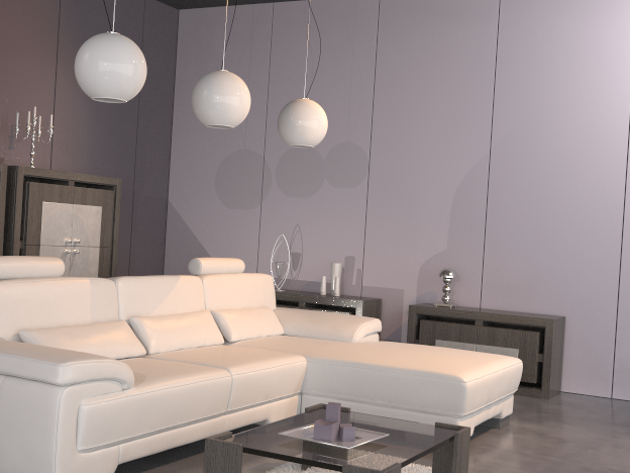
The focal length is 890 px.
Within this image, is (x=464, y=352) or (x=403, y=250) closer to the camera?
(x=464, y=352)

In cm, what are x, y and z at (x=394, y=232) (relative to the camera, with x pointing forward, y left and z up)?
(714, -63, 3)

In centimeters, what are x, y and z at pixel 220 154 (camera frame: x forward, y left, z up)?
(793, 84, 73)

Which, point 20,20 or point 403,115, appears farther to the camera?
point 403,115

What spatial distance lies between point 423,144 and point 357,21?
46.6 inches

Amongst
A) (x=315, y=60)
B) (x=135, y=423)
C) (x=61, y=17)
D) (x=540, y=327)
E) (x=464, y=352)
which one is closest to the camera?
(x=135, y=423)

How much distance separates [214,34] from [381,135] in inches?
74.9

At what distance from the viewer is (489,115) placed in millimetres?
6804

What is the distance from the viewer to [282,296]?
23.4 ft

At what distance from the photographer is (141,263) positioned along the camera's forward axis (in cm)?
792

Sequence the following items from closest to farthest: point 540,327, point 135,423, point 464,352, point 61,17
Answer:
1. point 135,423
2. point 464,352
3. point 540,327
4. point 61,17

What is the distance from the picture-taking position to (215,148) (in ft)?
26.1

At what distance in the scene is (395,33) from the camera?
7.18 meters

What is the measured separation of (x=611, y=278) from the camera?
250 inches

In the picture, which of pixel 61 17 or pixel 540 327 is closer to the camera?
pixel 540 327

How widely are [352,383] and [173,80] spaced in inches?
175

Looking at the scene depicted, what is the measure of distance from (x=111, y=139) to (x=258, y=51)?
148 centimetres

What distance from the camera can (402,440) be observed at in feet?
11.2

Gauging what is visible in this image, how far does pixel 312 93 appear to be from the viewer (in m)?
7.52

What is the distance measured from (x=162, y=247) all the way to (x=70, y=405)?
502 cm

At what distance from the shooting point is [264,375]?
4.33 m

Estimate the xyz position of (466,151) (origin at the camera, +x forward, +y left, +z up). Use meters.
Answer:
(6.87, -1.17, 0.66)

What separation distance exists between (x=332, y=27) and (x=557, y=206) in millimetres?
2401
